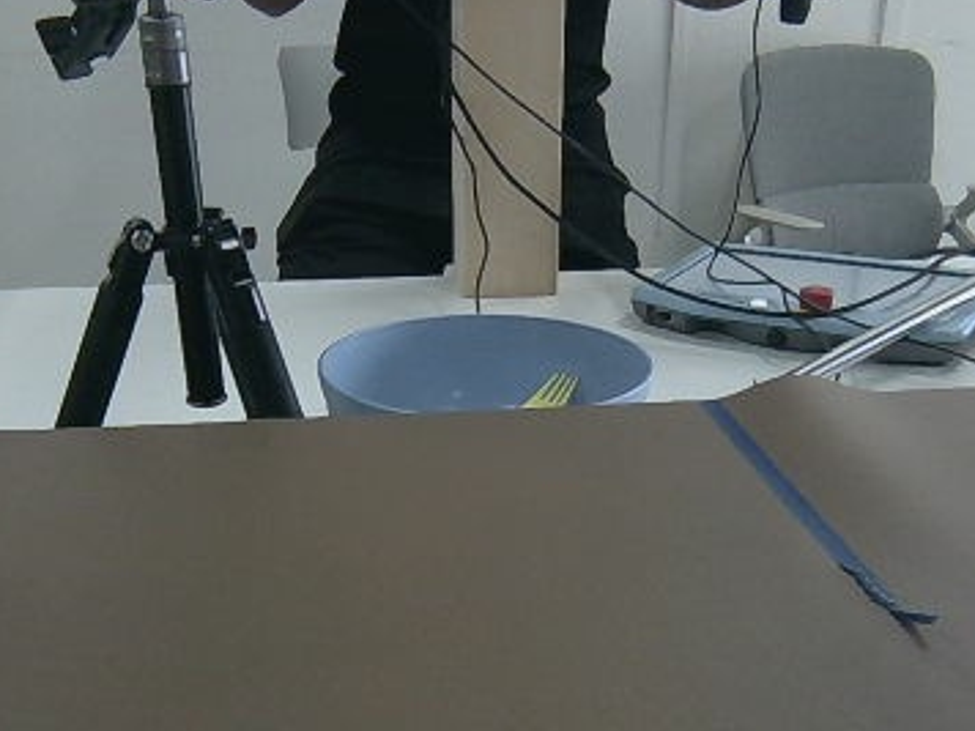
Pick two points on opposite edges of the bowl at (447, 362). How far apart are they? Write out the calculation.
Physical size ~ 19.5 cm
Opposite edges: (318, 367), (647, 358)
Size in pixels = sqrt((647 - 318)**2 + (367 - 358)**2) = 329 px
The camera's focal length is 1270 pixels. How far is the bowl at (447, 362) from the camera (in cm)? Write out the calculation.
Depth = focal length * physical size / size in pixels = 1270 * 19.5 / 329 = 75.3 cm
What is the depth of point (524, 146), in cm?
117.8
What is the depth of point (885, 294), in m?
1.106
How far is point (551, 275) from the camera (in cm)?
121.7
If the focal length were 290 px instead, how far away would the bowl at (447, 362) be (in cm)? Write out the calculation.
Depth = focal length * physical size / size in pixels = 290 * 19.5 / 329 = 17.2 cm
